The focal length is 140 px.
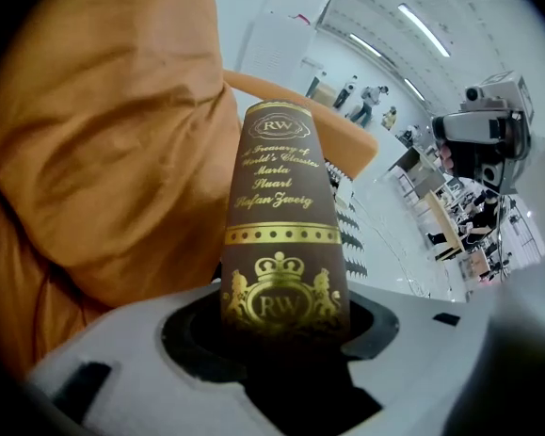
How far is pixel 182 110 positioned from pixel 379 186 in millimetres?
2067

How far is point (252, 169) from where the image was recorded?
0.085 meters

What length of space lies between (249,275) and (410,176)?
357.3 cm

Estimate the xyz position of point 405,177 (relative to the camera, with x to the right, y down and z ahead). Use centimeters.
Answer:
(261.7, -77.2, 208.5)

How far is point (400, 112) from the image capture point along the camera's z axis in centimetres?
285.0

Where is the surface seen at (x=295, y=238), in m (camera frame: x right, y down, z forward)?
(0.011, 0.010, 0.067)

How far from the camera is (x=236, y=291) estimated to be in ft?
0.218

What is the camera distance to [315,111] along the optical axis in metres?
0.328

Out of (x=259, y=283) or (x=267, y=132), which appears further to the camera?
(x=267, y=132)

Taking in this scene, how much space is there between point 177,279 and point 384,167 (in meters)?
3.226

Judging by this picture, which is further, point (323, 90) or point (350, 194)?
point (323, 90)

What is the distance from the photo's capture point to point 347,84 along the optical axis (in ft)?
9.977

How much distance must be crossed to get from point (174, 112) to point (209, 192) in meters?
0.085

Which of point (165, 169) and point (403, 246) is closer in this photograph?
point (165, 169)

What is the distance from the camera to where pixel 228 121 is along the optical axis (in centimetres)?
17.4

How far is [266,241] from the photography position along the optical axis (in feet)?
0.225

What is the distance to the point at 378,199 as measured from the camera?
1319 mm

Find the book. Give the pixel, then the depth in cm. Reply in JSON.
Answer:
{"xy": [280, 216], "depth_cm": 7.1}
